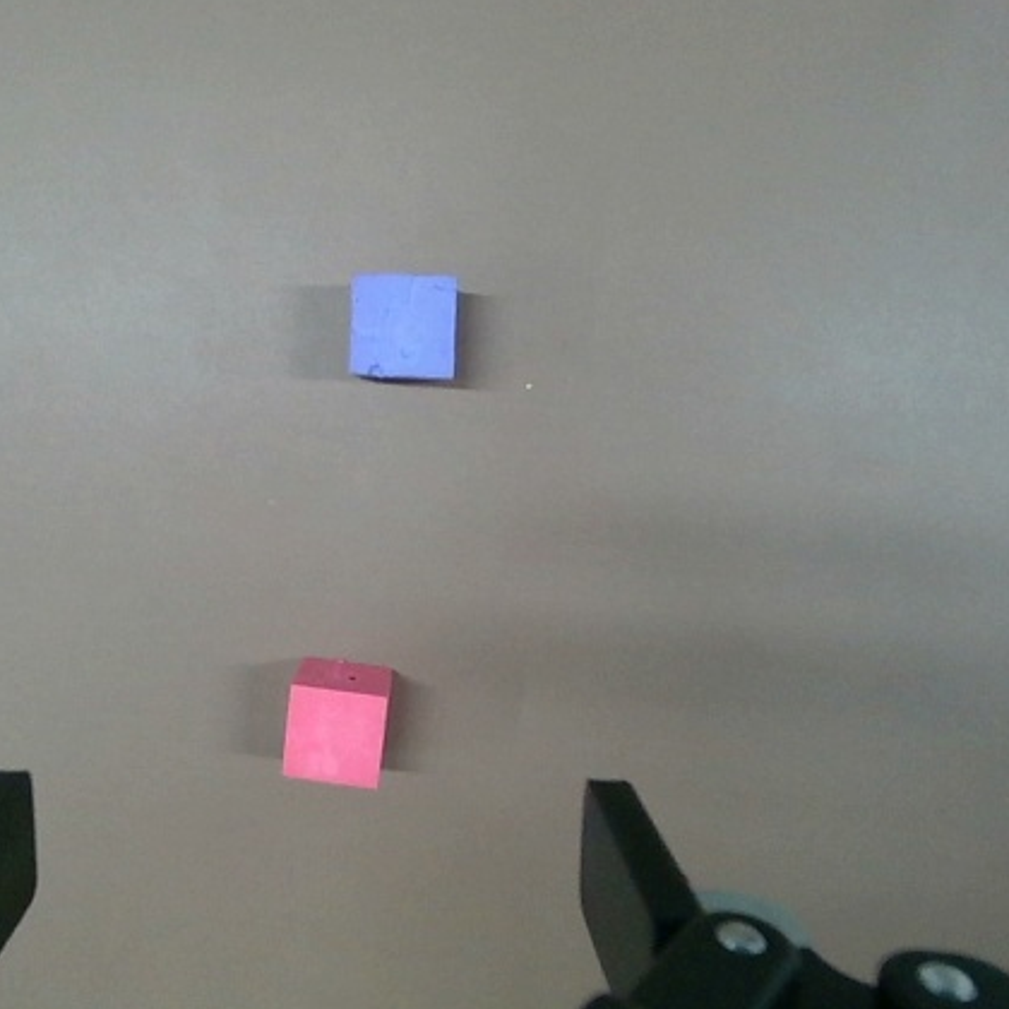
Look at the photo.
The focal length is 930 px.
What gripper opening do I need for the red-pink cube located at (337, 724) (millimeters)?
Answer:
About 62mm, judging by the image.
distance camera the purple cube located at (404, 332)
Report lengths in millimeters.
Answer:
The camera is 547mm from the purple cube located at (404, 332).
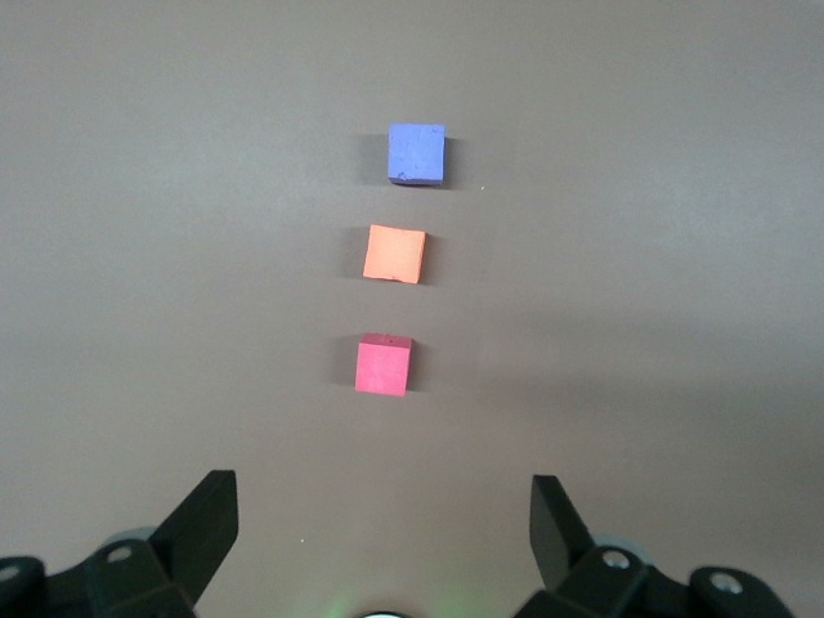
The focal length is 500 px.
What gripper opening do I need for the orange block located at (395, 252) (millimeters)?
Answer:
About 65mm, judging by the image.
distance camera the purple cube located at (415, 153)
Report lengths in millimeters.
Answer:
The camera is 552mm from the purple cube located at (415, 153).
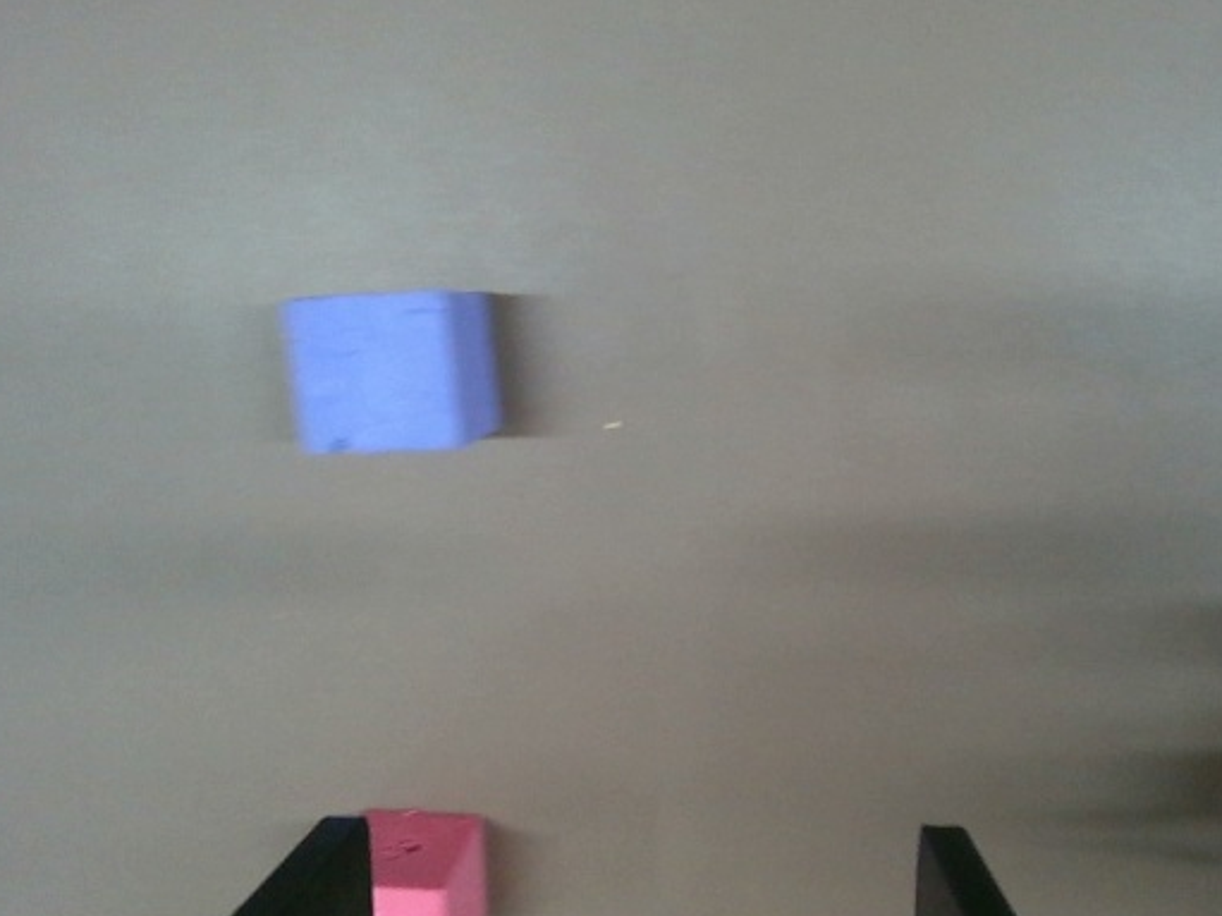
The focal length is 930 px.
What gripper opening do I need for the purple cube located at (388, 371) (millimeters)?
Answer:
About 82mm, judging by the image.
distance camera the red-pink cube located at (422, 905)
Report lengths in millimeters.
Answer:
The camera is 404mm from the red-pink cube located at (422, 905).
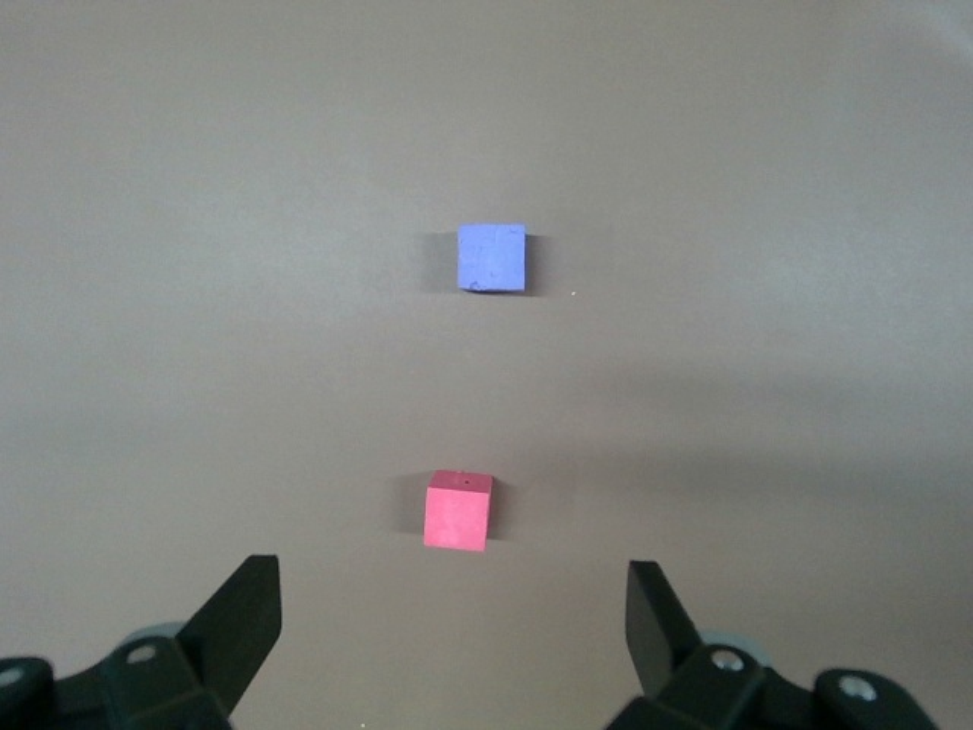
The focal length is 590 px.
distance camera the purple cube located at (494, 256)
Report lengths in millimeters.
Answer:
The camera is 541mm from the purple cube located at (494, 256).
